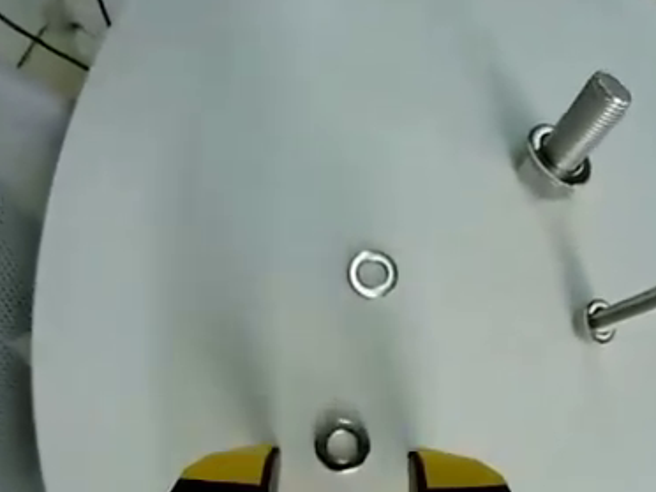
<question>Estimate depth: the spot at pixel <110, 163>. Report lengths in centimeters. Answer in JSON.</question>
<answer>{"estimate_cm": 16.5}</answer>
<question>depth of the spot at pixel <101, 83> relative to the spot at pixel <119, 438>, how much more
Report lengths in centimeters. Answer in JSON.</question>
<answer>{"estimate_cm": 8.0}</answer>
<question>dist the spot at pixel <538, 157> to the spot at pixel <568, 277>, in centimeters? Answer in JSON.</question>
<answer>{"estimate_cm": 5.4}</answer>
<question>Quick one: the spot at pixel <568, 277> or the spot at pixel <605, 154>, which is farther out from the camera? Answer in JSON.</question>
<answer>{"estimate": "spot at pixel <605, 154>"}</answer>
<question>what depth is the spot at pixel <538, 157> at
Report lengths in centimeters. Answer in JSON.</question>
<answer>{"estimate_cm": 14.5}</answer>
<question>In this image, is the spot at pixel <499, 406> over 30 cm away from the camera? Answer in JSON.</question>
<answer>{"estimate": false}</answer>
